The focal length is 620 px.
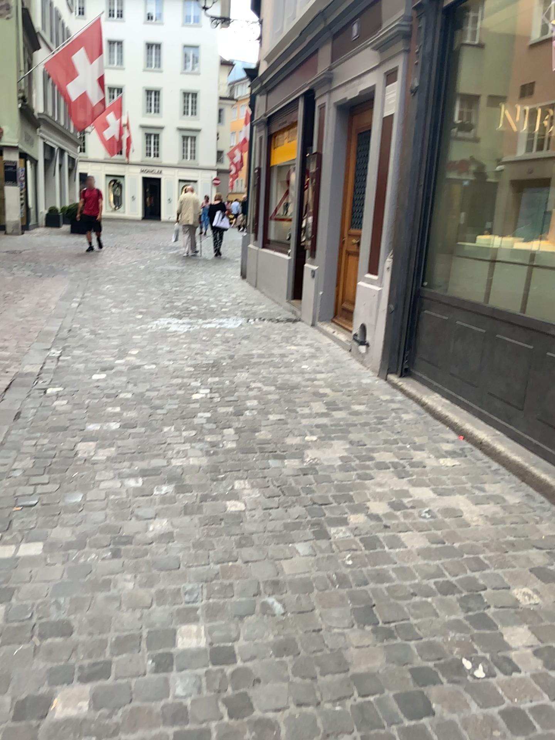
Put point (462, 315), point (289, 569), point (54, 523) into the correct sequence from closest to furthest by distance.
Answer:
point (289, 569)
point (54, 523)
point (462, 315)

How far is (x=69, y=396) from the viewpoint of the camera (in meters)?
4.29

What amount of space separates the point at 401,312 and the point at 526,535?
2.30 meters

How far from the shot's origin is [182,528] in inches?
103

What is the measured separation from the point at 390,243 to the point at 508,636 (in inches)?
125

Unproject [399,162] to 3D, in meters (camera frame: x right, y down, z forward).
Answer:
(0.89, -1.46, 4.48)

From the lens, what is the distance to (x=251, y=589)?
2.21 m

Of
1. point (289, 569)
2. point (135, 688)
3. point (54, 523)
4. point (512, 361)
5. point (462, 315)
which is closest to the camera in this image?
point (135, 688)

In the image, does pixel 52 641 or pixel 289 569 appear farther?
pixel 289 569

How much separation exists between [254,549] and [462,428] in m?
1.84

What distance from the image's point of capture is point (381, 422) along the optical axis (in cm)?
402

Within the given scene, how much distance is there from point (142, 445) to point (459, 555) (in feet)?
6.13

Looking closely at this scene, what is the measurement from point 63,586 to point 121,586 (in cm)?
20

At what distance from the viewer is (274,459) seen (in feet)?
11.1

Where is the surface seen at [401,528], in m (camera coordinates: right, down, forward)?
(0.55, 0.73, 2.68)

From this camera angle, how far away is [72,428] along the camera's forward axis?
3797 mm

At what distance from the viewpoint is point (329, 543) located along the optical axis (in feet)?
8.30

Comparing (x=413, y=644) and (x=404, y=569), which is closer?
(x=413, y=644)

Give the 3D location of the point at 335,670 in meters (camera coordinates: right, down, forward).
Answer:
(0.18, 0.92, 1.84)

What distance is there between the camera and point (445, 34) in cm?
441

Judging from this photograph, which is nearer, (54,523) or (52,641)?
(52,641)

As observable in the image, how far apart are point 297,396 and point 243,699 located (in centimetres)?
279

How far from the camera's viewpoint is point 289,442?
364cm
